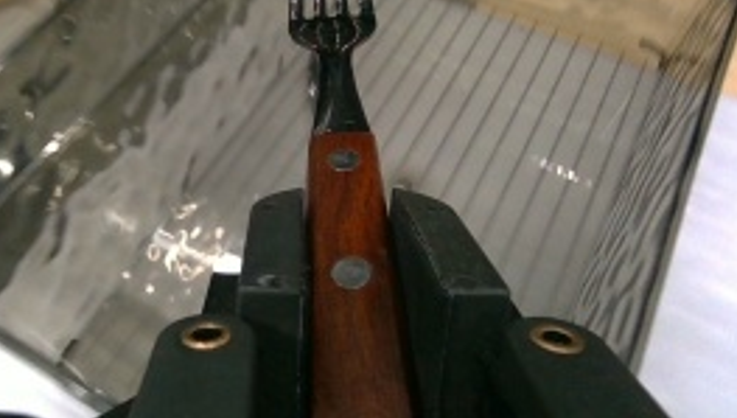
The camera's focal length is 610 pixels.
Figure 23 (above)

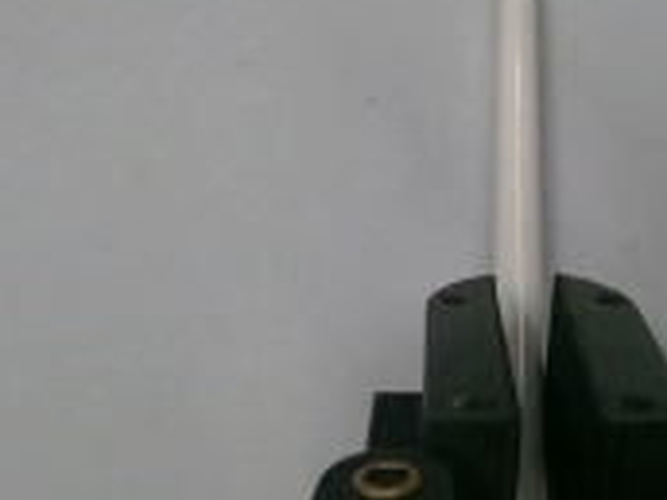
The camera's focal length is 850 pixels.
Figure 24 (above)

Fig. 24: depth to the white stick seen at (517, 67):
13.0 cm
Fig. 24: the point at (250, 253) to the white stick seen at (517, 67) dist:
5.0 cm
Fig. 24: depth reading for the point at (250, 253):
12.5 cm
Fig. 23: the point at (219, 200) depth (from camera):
24.0 cm
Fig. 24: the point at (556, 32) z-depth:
13.2 cm
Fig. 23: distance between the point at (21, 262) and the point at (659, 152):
20.1 cm
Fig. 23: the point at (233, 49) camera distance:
22.8 cm
